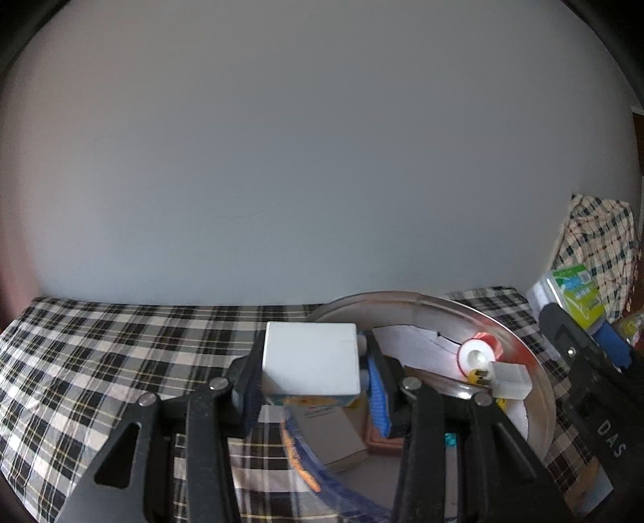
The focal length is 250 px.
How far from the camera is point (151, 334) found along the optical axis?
0.932ft

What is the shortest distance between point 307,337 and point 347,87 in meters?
0.33

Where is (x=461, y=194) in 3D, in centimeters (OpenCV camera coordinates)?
(24.8, -13.8, 35.0)

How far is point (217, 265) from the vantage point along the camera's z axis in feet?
1.13

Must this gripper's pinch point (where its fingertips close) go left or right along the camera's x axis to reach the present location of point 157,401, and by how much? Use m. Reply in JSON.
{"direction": "left", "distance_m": 0.053}

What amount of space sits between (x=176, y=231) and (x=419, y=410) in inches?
14.17

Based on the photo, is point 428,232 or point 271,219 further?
point 428,232

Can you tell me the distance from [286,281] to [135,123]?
1.132 feet

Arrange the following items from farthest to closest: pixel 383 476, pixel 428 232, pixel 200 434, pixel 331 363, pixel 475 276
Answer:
pixel 475 276
pixel 428 232
pixel 383 476
pixel 331 363
pixel 200 434

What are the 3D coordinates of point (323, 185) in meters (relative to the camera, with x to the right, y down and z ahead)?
(0.011, -0.123, 0.320)

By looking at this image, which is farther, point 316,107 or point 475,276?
point 475,276

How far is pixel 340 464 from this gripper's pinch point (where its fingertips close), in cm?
10.1

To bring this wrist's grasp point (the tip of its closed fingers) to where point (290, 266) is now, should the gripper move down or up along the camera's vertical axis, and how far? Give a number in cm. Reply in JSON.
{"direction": "up", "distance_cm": 4.7}

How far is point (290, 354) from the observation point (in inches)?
3.66

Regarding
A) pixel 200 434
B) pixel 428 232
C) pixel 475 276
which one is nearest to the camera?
pixel 200 434

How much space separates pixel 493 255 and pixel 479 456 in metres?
0.51

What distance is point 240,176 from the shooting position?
30.0 centimetres

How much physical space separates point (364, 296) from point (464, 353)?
142 mm

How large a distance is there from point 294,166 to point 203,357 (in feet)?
0.88

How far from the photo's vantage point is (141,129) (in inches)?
9.52

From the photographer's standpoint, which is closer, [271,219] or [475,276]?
[271,219]

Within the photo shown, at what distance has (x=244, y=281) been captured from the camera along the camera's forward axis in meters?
0.36

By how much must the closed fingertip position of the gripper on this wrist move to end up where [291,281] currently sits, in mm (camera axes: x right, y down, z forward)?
(-36, -26, 243)

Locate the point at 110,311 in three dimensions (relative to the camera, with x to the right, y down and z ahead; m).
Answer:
(-0.350, 0.063, 0.310)

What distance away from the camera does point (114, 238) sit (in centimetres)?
29.8

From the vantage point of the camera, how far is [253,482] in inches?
5.42

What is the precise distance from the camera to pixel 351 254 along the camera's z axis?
0.37 m
